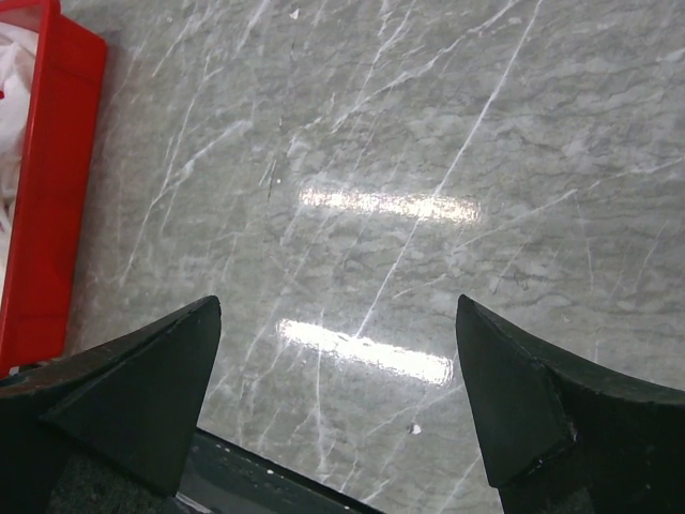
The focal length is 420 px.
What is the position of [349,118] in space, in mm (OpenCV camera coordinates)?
(-1, -118, 362)

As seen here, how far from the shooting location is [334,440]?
35.3 centimetres

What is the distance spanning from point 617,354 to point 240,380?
31.2 cm

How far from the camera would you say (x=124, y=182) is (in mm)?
494

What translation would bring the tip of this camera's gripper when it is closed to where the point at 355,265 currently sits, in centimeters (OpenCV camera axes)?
(0.9, -1.0, 20.3)

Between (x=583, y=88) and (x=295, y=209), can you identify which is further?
(x=295, y=209)

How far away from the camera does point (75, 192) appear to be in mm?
511

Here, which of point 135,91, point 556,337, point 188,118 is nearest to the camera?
point 556,337

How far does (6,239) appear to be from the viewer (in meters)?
0.498

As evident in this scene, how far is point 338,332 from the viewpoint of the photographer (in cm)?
35.6

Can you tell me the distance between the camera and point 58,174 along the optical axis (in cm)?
48.5

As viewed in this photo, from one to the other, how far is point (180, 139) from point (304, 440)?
334 millimetres

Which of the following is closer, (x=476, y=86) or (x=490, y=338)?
(x=490, y=338)

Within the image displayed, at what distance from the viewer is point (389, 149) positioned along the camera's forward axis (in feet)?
1.129

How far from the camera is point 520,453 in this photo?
92mm

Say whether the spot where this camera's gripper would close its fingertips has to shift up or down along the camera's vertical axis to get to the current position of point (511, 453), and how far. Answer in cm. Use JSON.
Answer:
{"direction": "down", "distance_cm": 2.7}

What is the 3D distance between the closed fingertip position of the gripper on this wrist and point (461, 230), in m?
0.191

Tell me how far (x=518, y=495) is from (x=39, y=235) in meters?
0.552

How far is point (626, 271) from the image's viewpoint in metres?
0.266

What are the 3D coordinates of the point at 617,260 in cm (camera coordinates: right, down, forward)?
(17.2, 0.4, 26.9)

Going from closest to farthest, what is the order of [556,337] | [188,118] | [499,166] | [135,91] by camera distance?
[556,337]
[499,166]
[188,118]
[135,91]

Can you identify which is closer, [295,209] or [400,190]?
[400,190]

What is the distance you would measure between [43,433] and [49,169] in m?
0.518

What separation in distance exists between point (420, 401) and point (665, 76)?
27.4cm

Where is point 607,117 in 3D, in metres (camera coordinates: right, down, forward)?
(0.170, -0.091, 0.276)

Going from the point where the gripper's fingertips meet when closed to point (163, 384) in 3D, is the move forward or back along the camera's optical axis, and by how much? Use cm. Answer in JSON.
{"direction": "back", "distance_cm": 4.4}

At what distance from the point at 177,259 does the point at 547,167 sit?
363 mm
